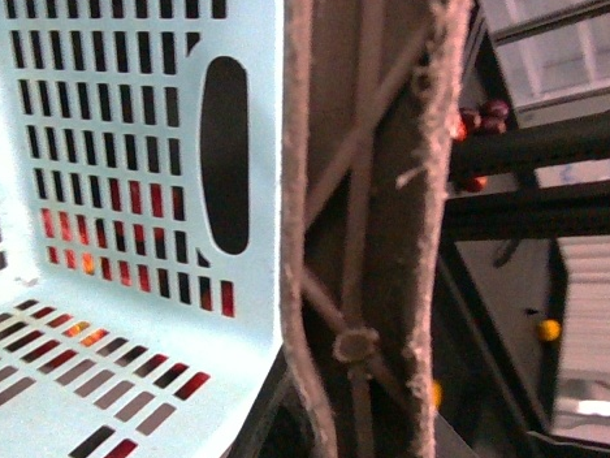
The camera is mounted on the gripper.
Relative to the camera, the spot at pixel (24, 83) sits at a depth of 322 millimeters.
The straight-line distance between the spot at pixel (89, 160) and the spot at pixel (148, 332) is 114 millimeters.
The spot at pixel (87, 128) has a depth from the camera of 299 millimeters.
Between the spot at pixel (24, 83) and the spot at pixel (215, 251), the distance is 167 millimeters.
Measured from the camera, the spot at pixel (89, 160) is 321 millimeters away.
